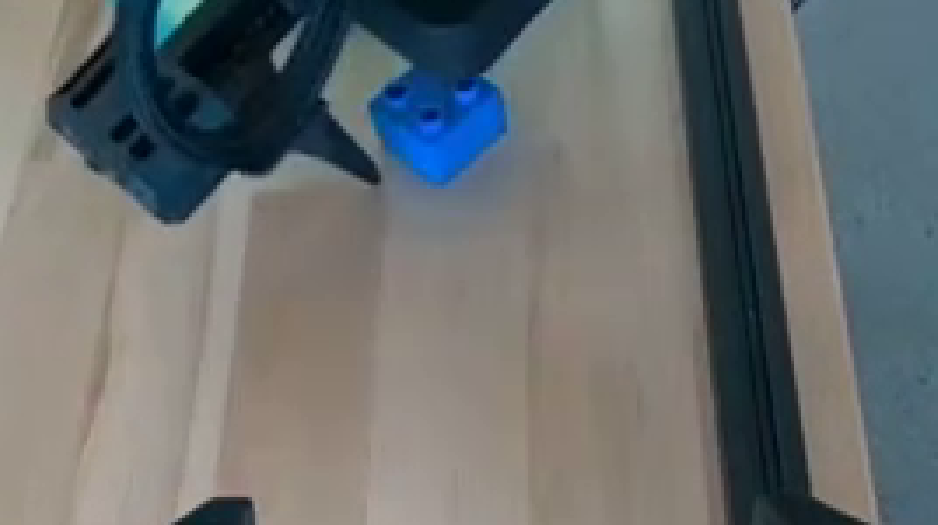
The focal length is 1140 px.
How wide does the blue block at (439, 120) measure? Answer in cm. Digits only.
3.6
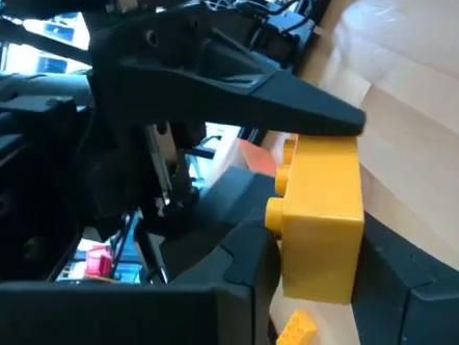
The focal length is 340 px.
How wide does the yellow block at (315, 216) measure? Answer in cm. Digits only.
2.4
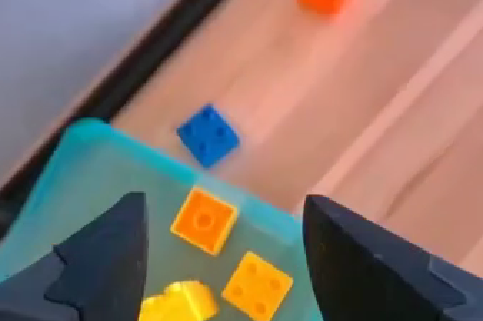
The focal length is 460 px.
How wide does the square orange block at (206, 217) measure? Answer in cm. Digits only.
3.4
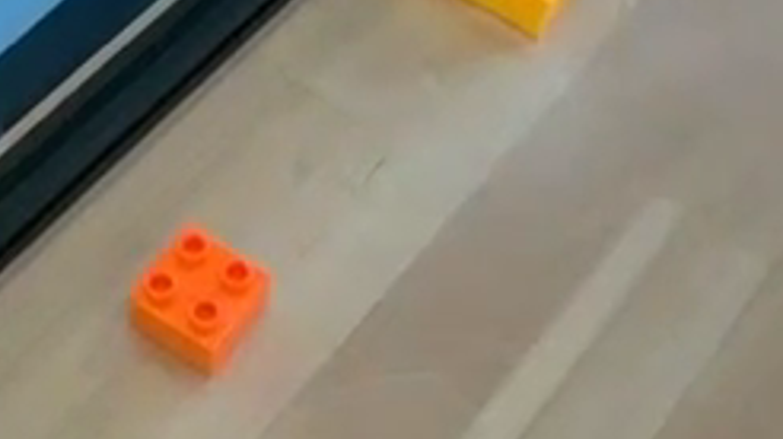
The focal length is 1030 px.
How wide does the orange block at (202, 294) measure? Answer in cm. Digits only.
3.5
